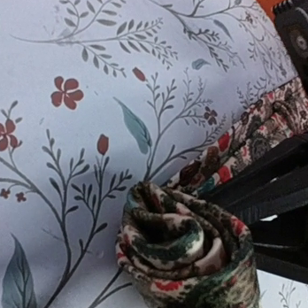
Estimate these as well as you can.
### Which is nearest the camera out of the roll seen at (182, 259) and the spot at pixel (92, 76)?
roll seen at (182, 259)

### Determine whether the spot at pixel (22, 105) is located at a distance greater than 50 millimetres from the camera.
yes

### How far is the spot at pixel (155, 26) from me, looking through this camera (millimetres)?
183

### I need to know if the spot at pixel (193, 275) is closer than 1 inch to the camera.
no

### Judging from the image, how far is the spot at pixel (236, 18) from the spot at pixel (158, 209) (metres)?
0.238

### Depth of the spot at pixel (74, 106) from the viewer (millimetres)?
133

